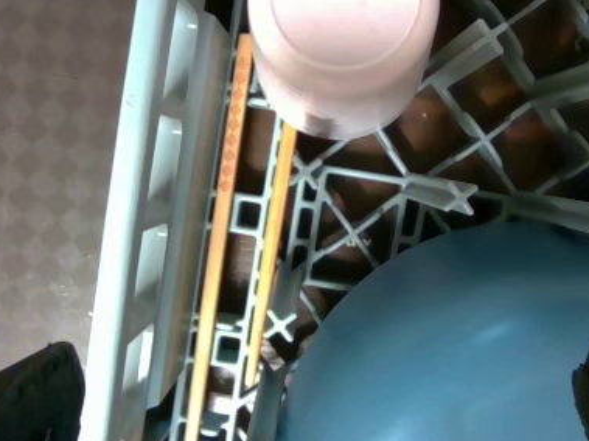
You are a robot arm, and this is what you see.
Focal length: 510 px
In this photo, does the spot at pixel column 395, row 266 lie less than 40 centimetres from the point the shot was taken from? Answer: Yes
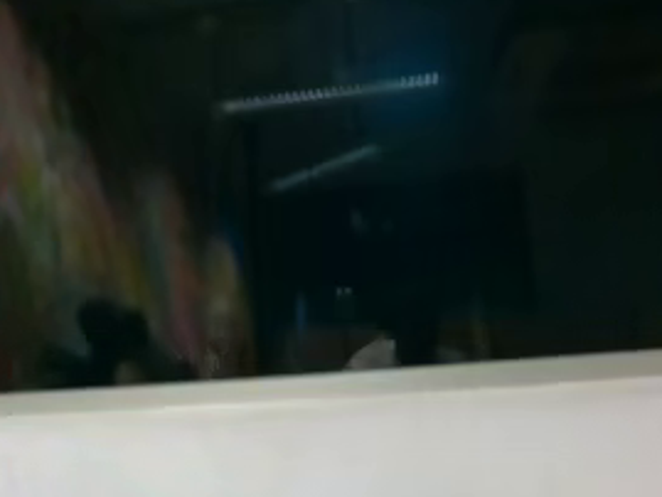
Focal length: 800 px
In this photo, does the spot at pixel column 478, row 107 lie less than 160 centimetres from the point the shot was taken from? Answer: Yes
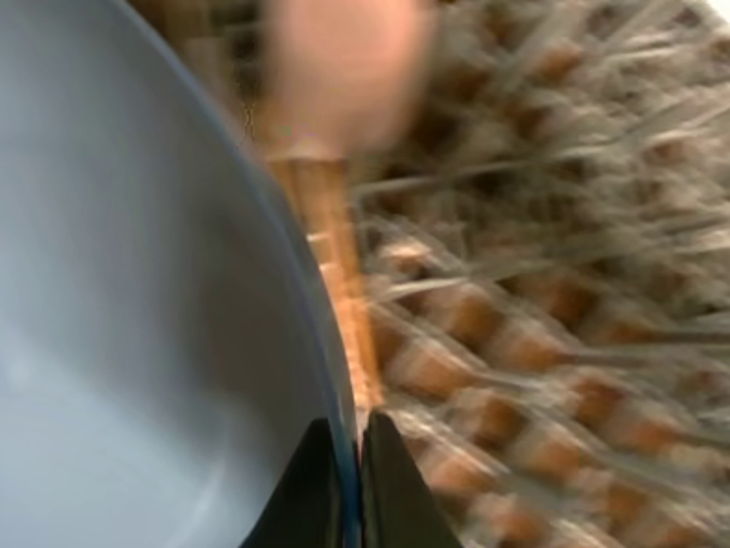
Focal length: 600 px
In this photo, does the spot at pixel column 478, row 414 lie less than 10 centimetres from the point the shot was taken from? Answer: No
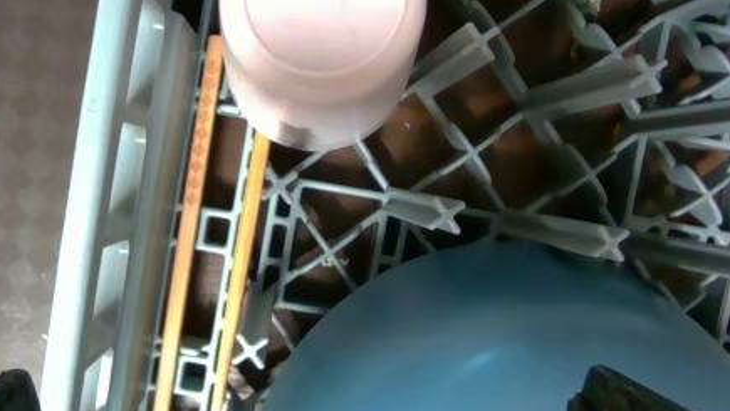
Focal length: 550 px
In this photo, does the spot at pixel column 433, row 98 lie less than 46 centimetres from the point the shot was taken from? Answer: Yes
